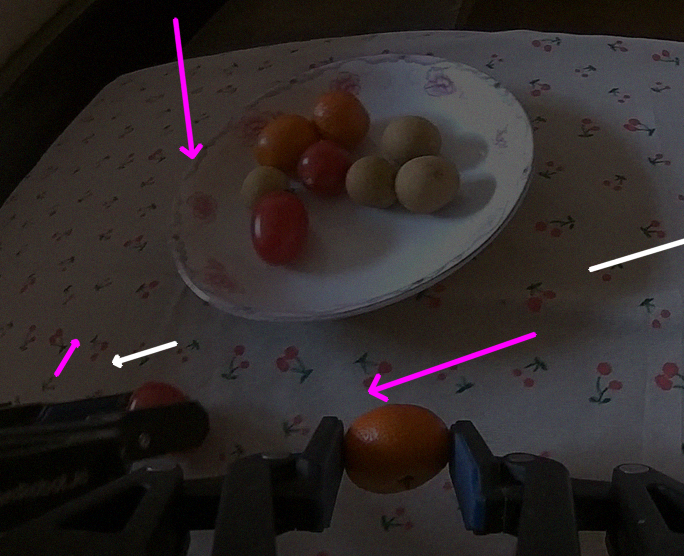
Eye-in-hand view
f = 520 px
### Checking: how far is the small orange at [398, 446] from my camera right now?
About 12.8 cm.

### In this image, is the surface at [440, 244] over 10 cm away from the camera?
Yes.

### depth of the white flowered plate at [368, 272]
About 24.0 cm.

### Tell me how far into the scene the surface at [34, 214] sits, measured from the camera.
About 37.3 cm.

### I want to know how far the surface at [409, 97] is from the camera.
About 29.6 cm.

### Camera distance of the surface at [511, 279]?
About 22.3 cm.

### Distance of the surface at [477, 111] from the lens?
About 26.4 cm.

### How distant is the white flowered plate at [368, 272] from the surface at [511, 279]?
About 6.5 cm.

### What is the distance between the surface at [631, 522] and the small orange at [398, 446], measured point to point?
About 7.1 cm.

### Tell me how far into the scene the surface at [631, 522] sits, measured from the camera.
About 6.4 cm.

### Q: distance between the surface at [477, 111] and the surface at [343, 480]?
About 19.7 cm.

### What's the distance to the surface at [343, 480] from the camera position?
About 19.5 cm.

